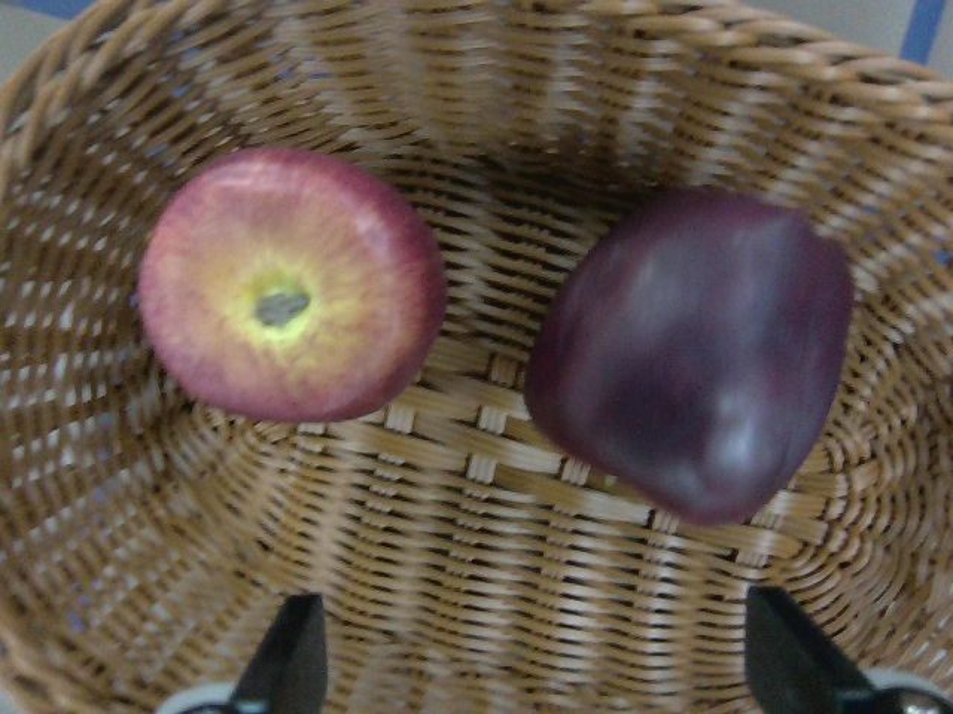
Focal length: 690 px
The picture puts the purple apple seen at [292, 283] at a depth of 158 mm.
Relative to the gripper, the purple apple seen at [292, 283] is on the left.
